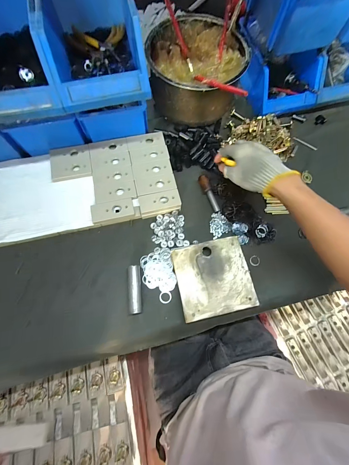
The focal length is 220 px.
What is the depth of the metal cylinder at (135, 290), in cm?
44.2
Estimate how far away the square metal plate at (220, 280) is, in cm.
45.6
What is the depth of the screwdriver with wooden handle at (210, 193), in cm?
52.5
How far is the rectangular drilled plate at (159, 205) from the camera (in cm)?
50.1
